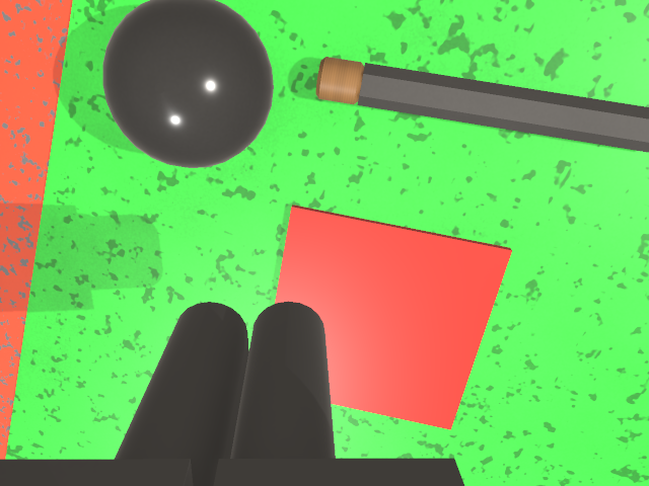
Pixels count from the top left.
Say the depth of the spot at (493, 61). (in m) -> 0.133
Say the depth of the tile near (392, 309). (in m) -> 0.156
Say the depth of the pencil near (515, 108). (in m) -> 0.127
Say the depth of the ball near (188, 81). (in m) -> 0.102
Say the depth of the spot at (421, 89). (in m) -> 0.127
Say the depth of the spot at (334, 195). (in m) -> 0.148
